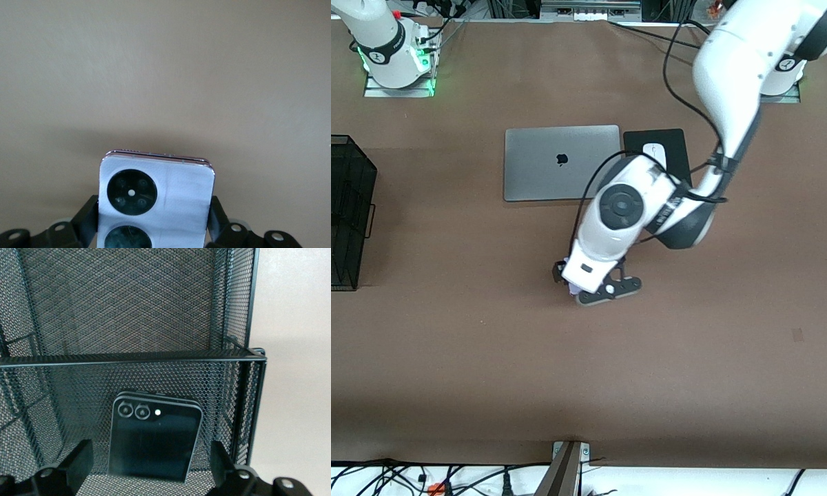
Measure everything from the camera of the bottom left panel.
Q: the depth at the black flip phone at pixel (153, 441)? Measure in millimeters. No need to be exact. Number only.
A: 174
Q: How much jaw opening does the black flip phone at pixel (153, 441) require? Measure in millimeters. No need to be exact. Number only.
A: 74
